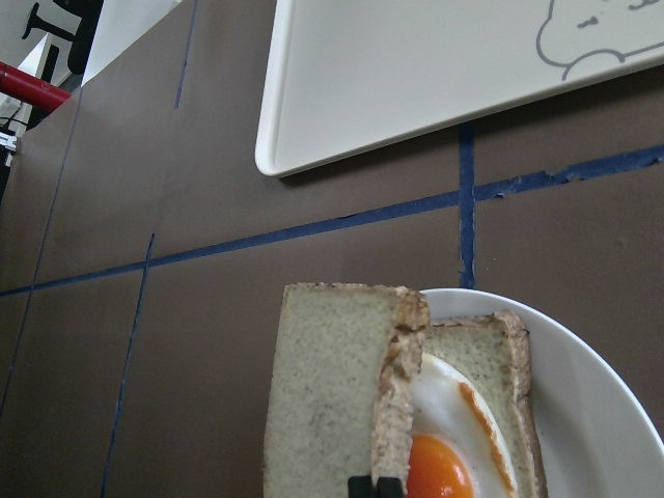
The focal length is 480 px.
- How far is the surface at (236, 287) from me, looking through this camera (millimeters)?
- 427 millimeters
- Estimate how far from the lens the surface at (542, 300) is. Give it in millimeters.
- 247 millimeters
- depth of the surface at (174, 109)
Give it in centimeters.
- 61.6 centimeters
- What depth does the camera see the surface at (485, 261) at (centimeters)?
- 27.4 centimeters
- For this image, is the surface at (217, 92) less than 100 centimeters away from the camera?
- Yes
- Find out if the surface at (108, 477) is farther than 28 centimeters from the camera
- Yes
